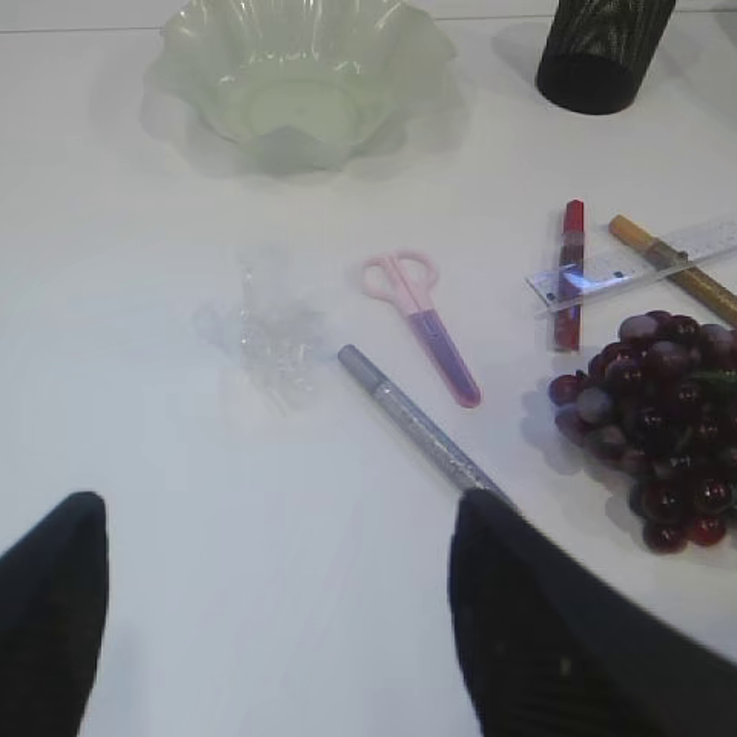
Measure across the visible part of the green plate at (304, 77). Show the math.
Actual size ≈ 20.8 cm
Edges: (165, 85), (447, 85)
Size in pixels = 447 - 165 = 282 px
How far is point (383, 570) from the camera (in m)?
0.364
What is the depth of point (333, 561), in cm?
36.7
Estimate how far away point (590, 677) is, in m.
0.073
